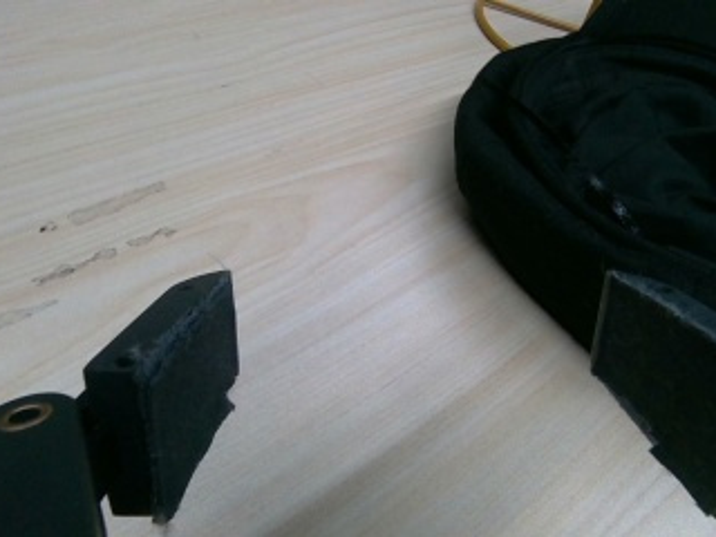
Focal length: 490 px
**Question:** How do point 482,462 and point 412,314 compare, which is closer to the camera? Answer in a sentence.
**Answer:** Point 482,462 is closer.

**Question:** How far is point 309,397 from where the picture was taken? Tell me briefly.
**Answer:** About 16.8 cm.

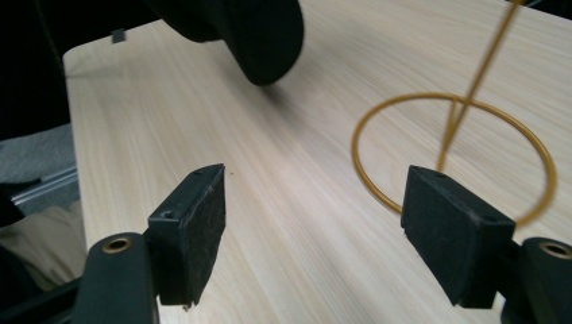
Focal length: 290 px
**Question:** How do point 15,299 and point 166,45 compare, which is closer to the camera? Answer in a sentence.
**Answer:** Point 15,299 is closer.

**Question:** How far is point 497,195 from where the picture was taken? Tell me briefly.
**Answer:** About 22.4 cm.

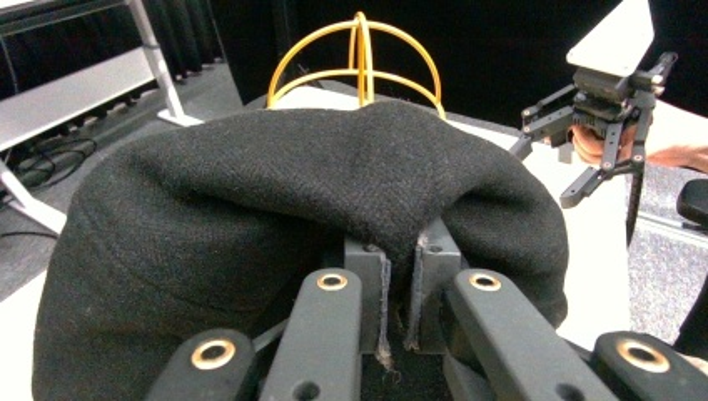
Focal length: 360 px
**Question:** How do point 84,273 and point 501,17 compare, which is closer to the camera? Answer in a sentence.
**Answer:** Point 84,273 is closer.

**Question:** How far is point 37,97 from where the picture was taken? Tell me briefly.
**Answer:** About 136.9 cm.

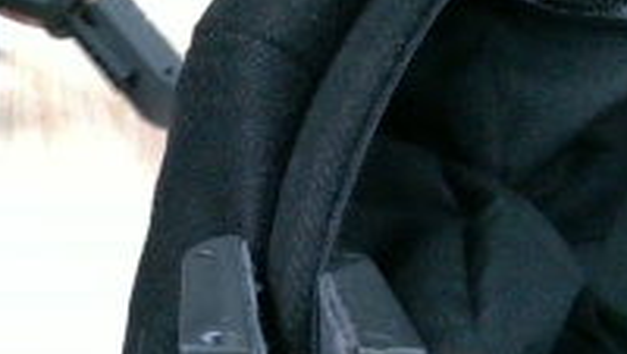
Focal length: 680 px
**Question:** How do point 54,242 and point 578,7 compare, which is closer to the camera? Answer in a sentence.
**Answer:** Point 578,7 is closer.

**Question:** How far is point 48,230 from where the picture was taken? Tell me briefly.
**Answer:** About 30.0 cm.

